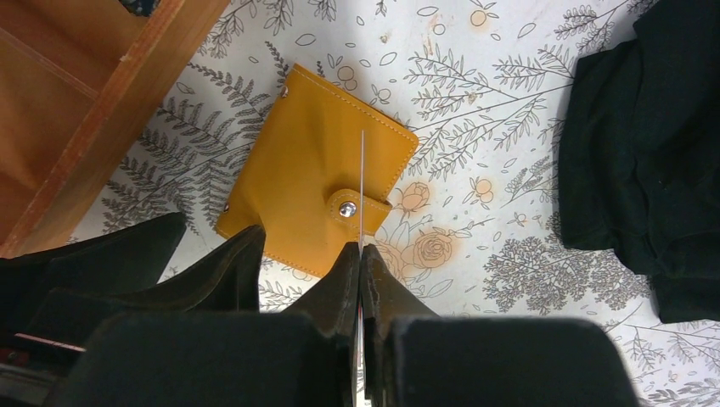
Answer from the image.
<question>What's the minimum gripper opening that fits around the yellow wallet at x=293, y=195?
(a) 1 cm (b) 8 cm (c) 5 cm (d) 3 cm</question>
<answer>(b) 8 cm</answer>
<question>What is the direct line distance between the yellow wallet at x=293, y=195 and the wooden tray at x=93, y=59?
(a) 30 cm (b) 19 cm (c) 12 cm</question>
<answer>(c) 12 cm</answer>
<question>Estimate the distance between the camera and the yellow wallet at x=293, y=195.
(a) 21 cm (b) 35 cm</question>
<answer>(a) 21 cm</answer>
<question>Which has the lower depth value, the wooden tray at x=93, y=59 or the black cloth at x=638, y=160?
(a) the black cloth (b) the wooden tray</question>
<answer>(b) the wooden tray</answer>
